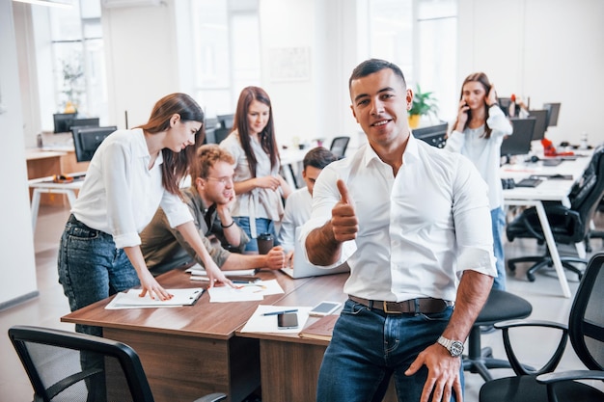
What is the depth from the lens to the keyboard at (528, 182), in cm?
532.8
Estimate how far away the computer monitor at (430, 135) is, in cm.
423.2
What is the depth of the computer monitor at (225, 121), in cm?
810.9
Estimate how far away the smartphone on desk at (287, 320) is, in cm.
239.8
